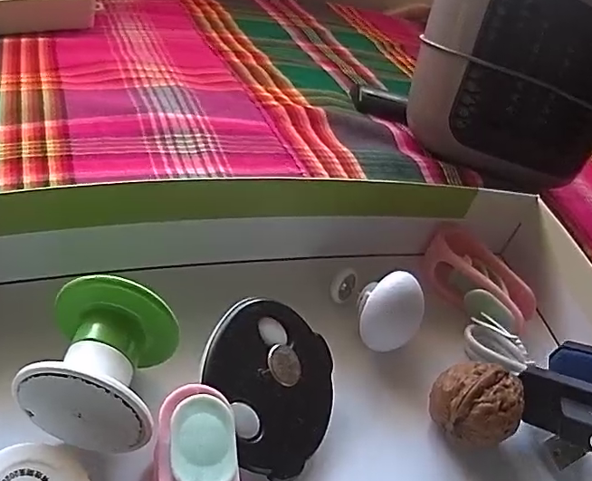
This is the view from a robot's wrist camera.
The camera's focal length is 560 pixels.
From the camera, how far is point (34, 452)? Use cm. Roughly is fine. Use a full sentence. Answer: The z-distance from the camera to point (34, 452) is 10 cm.
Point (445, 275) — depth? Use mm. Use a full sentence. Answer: Point (445, 275) appears at a camera distance of 204 mm.
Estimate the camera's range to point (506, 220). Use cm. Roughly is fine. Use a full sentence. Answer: The distance from the camera to point (506, 220) is 22 cm.
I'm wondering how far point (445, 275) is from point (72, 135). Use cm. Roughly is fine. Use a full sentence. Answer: The actual distance between point (72, 135) and point (445, 275) is close to 16 cm.
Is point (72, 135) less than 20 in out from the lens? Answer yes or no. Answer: Yes
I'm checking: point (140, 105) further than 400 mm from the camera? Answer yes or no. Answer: No
